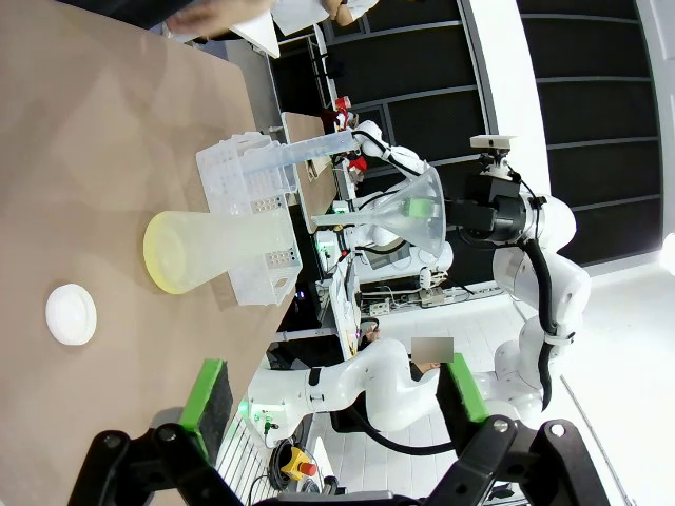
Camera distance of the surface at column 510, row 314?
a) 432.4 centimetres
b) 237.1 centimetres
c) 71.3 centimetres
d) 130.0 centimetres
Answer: a)
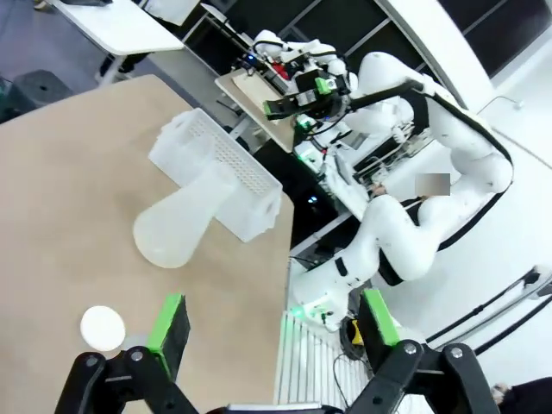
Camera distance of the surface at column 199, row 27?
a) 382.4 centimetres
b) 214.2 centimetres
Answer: a)
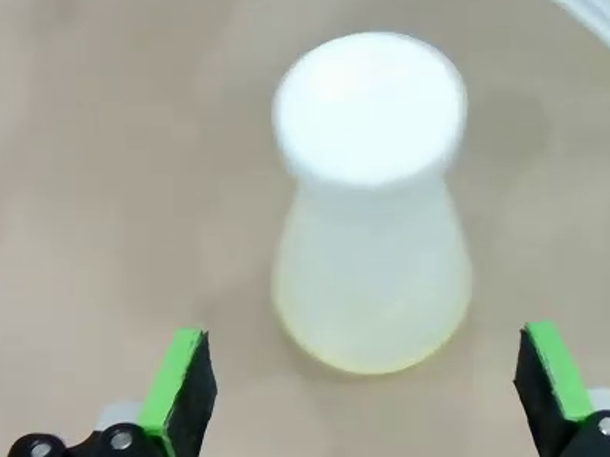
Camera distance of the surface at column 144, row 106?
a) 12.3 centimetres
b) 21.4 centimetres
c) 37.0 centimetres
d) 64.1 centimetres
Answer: c)
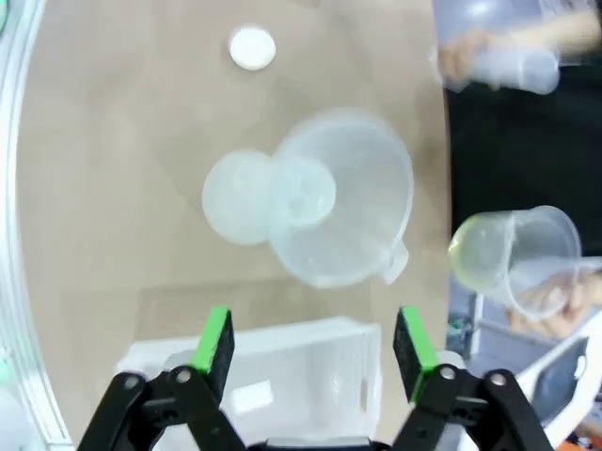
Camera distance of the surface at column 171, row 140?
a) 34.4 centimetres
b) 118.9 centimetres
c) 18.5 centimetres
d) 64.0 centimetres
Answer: a)
